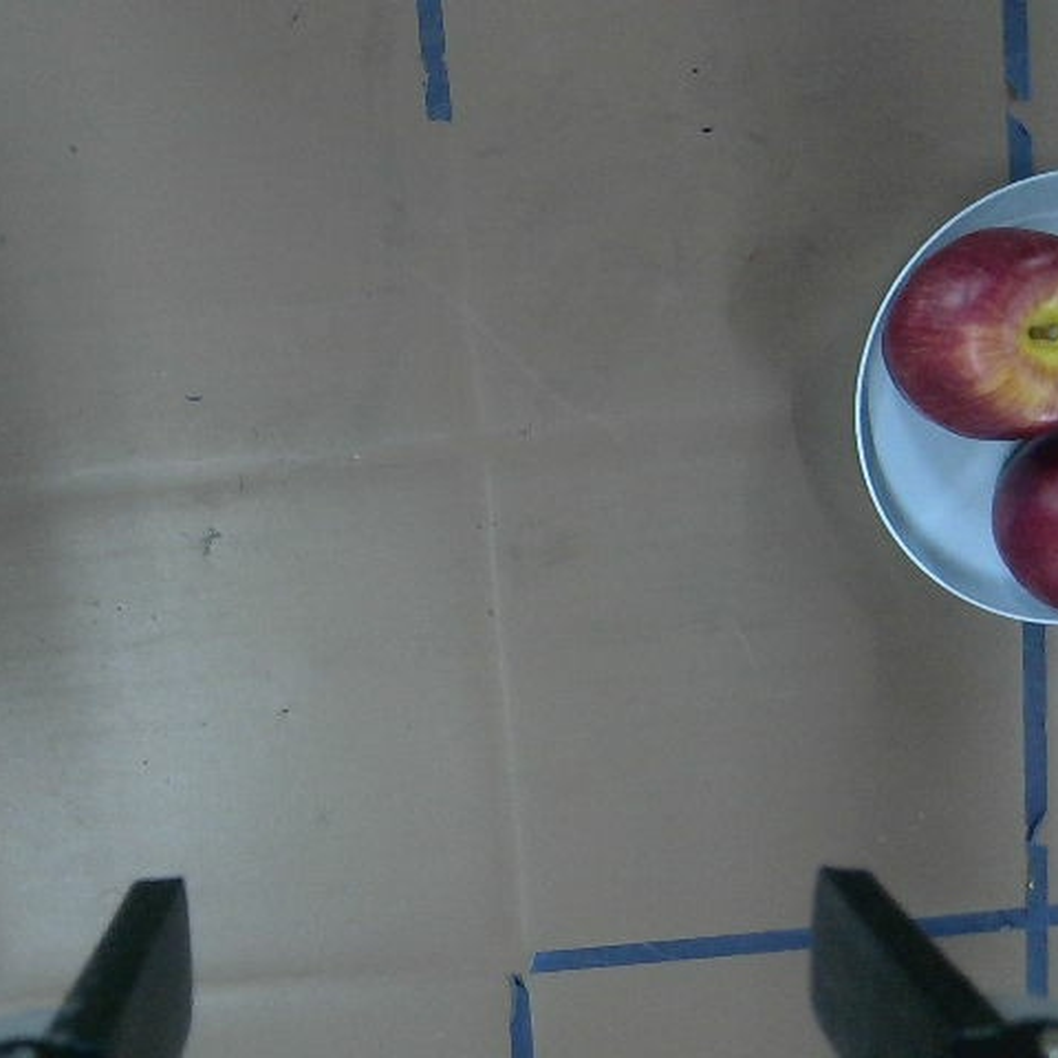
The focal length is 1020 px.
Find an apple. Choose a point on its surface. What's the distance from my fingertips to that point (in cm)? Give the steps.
Where the fingertips would meet: pixel (495, 901), depth: about 16.0 cm
Apple: pixel (999, 342), depth: about 35.8 cm
Ahead = object depth - fingertip depth = 35.8 - 16.0 = 19.8 cm
Right of the fingertips: about 19.2 cm
Down from the fingertips: about -12.4 cm
Total distance = sqrt(ahead^2 + right^2 + down^2) = sqrt(19.8^2 + 19.2^2 + (-12.4)^2) = 30.2 cm
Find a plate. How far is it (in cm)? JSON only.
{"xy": [931, 479], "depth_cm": 43.0}
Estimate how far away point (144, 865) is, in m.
0.463
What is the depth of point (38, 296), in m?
0.429
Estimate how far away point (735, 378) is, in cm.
43.2
